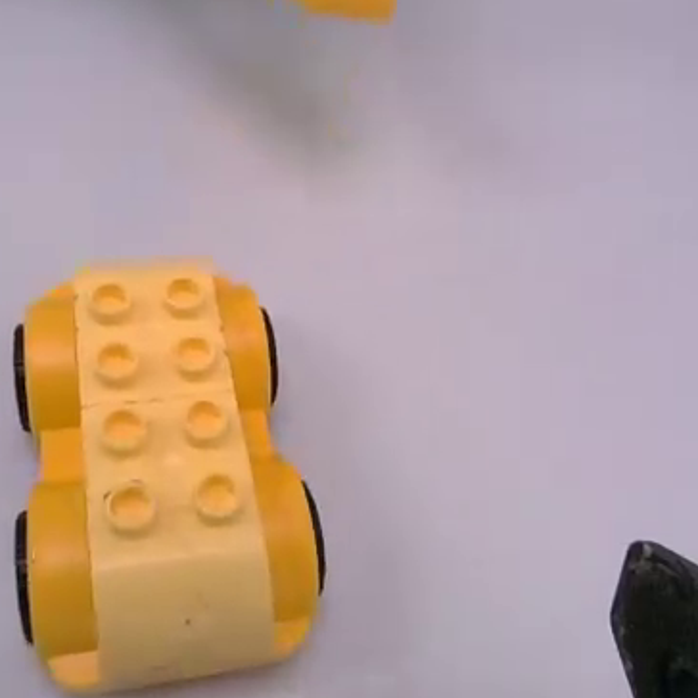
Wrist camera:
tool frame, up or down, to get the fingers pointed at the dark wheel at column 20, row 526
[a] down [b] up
a

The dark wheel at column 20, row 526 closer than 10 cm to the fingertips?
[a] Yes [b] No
a

